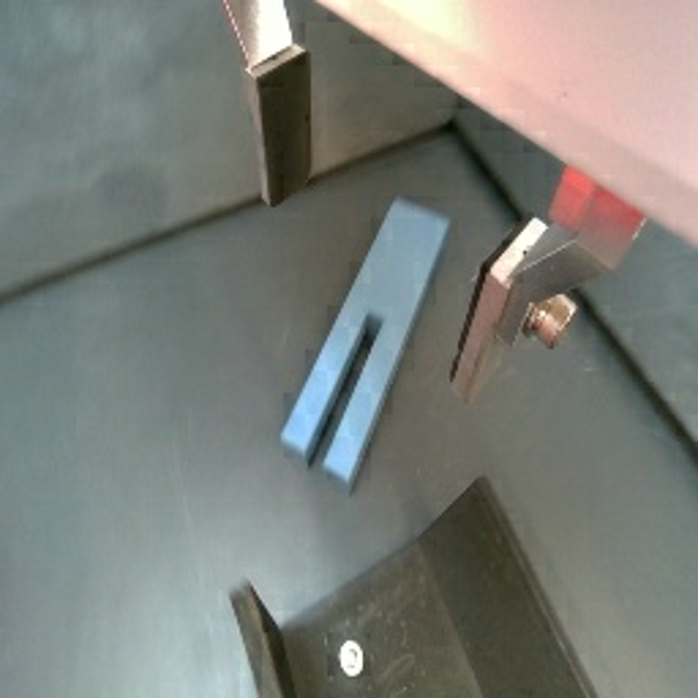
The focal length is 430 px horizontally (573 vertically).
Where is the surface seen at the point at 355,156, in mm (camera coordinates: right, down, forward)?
(11, -110, 321)

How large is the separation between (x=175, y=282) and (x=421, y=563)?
0.659 feet

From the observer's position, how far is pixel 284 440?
0.217 metres

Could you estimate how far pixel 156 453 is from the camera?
0.231 m

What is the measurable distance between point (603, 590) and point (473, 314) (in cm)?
15.2

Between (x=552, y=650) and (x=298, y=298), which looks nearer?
(x=552, y=650)

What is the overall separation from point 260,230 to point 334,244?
53mm

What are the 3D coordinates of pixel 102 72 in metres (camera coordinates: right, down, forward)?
(-0.150, -0.132, 0.266)

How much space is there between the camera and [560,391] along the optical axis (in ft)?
0.803

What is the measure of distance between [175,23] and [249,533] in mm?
242

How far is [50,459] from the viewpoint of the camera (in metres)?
0.230

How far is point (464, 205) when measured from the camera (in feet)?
1.019

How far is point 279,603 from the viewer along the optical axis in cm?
19.8

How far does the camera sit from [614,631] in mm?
192

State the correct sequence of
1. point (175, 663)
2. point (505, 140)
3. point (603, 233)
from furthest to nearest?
point (505, 140) → point (175, 663) → point (603, 233)

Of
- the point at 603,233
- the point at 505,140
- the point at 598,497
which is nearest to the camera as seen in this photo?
the point at 603,233

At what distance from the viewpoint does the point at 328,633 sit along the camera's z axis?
7.35 inches

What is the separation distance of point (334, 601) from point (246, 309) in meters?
0.143

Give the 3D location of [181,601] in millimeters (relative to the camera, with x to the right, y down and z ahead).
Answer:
(-75, 88, 199)

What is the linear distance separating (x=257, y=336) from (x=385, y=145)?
0.507 feet

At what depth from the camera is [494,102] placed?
0.236 ft

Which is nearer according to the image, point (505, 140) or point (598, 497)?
point (598, 497)

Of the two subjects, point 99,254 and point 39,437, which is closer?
point 39,437
